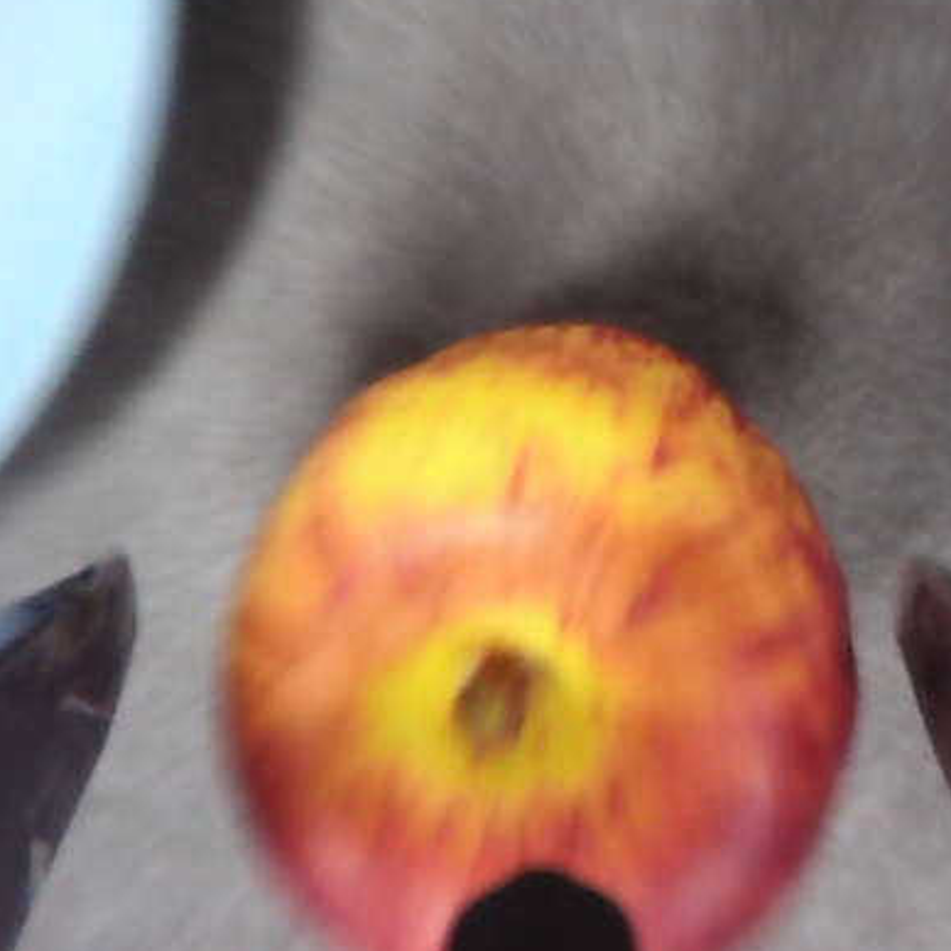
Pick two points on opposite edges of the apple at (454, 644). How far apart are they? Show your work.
True span ≈ 6.6 cm
Edges: (226, 644), (851, 644)
Apparent span = 851 − 226 = 625 px
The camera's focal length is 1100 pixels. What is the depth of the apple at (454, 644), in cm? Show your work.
Depth = focal length × true span ÷ apparent span = 1100 × 6.6 ÷ 625 = 11.6 cm
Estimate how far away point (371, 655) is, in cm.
10.7
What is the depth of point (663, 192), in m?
0.17
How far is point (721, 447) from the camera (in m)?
0.12
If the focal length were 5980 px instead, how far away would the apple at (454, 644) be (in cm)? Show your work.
Depth = focal length × true span ÷ apparent span = 5980 × 6.6 ÷ 625 = 63.1 cm
